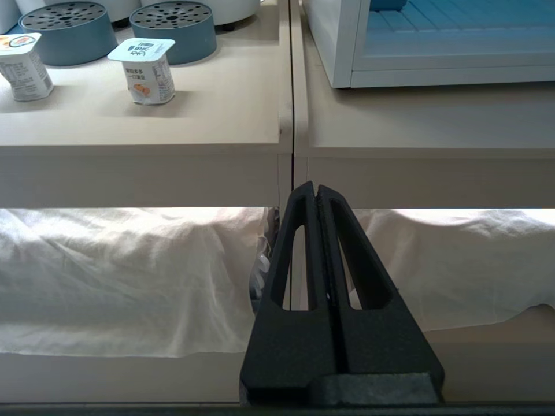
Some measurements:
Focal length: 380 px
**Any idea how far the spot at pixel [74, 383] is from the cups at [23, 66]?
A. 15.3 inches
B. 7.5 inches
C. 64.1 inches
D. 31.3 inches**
D

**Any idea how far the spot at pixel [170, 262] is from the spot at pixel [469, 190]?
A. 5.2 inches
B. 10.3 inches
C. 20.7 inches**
C

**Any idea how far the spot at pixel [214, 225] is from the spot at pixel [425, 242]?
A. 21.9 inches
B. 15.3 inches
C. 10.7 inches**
B

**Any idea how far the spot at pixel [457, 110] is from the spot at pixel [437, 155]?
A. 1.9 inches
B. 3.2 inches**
B

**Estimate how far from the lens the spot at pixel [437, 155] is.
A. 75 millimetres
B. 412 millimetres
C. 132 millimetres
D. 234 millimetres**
B

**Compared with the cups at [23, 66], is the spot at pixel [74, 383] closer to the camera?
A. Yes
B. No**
B

